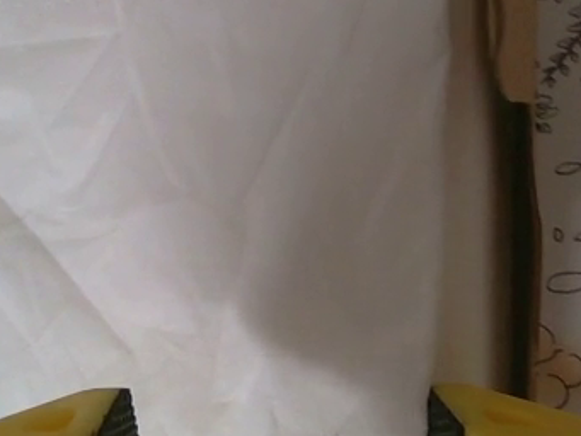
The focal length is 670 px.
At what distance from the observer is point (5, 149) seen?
5.11 inches

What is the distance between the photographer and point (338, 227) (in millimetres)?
101

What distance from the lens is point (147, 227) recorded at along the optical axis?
0.117 m

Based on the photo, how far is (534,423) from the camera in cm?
8.1

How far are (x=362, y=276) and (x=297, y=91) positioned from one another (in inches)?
1.17

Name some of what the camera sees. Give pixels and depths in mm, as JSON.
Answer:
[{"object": "napkins", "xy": [145, 147], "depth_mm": 115}]

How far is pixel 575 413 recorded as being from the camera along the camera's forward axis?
0.429 ft

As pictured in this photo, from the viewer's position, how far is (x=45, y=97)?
0.406 feet

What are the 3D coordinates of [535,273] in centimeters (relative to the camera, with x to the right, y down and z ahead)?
(4.6, 1.0, 12.8)

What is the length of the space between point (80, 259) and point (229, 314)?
3.4cm

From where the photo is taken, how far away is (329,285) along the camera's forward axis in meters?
0.103

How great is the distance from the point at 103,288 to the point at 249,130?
1.70 inches

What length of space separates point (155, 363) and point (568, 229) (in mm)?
80

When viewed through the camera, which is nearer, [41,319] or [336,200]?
[336,200]

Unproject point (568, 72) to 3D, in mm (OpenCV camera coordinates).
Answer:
(51, -27, 122)

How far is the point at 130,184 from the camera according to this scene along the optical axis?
11.8 centimetres
